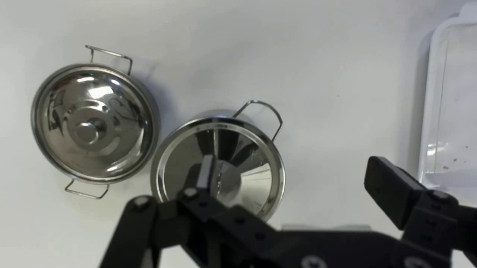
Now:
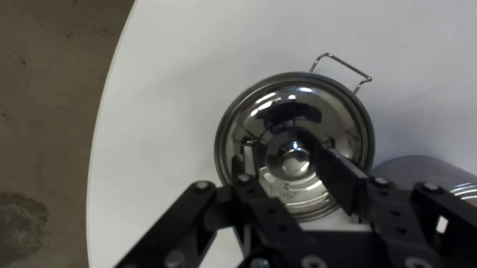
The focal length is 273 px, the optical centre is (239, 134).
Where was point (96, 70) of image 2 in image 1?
hidden
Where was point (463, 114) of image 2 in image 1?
[237, 69]
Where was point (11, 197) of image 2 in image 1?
out of view
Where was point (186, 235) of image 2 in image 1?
on the gripper
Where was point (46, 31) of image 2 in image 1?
out of view
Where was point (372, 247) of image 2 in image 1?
on the gripper
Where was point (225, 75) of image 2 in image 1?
[41, 76]
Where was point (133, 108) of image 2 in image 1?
out of view
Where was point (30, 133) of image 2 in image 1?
out of view
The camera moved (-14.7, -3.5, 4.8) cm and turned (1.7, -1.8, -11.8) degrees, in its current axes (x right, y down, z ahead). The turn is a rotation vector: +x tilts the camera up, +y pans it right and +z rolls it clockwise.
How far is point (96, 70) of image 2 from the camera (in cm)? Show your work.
Same point in image 1: hidden, so can't triangulate
Depth by eye ≈ 97.5 cm
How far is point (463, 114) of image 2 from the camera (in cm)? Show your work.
Same point in image 1: (237, 69)
Lens distortion: small
With the camera's turn undone = (237, 69) rotated by (-1.7, 1.8, 11.8) degrees = (258, 79)
Parallax in x = 258 - 463 = -205 px
Pixels from centre = 258 - 239 = 19 px
Depth = (focal length * move right - pixels from centre * move ahead) / parallax = (273 * (-14.7) - 19 * 4.8) / (-205) = (-4013.1 - 91.2) / (-205) = -4104.3 / (-205) = 20.0 cm
